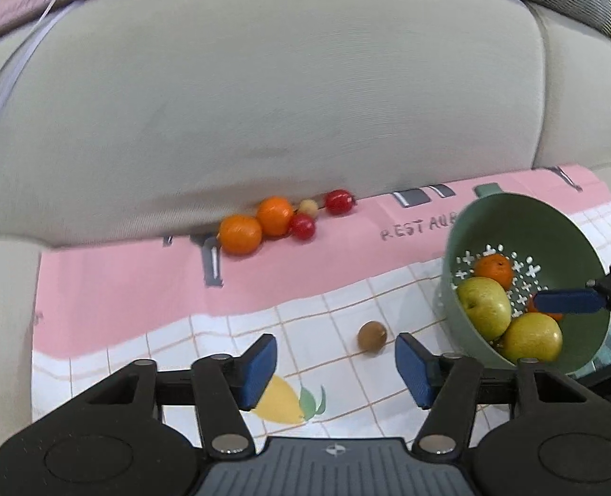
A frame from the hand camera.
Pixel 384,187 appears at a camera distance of 0.432 m.
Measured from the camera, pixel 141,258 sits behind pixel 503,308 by 0.084 m.
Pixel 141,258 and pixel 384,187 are 0.300 m apart.
